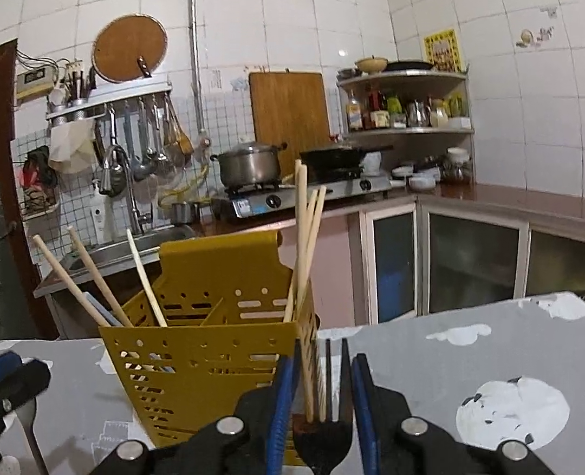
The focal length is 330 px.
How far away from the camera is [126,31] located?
1236 mm

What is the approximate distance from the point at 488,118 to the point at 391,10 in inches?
43.01

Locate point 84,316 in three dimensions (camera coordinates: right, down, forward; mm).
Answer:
(-781, 265, 1045)

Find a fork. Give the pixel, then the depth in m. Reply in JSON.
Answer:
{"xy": [322, 435], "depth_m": 0.092}

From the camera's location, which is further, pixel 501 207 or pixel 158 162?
pixel 158 162

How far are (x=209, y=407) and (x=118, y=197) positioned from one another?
4.652 feet

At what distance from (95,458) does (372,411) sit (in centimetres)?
29.3

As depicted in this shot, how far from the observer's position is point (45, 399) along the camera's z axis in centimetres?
29.9

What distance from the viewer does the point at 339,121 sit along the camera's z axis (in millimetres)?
1855

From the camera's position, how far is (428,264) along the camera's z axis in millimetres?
1440

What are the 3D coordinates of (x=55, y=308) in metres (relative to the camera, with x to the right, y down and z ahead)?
(-0.739, 0.191, 0.824)

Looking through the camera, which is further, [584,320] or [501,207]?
[501,207]

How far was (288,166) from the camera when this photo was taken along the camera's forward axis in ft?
5.661

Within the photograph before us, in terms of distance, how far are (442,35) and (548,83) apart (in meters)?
0.745

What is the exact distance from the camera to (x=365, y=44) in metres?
1.857

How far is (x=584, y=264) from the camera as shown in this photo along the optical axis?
79.5 cm

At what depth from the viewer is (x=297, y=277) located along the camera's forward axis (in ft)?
0.778
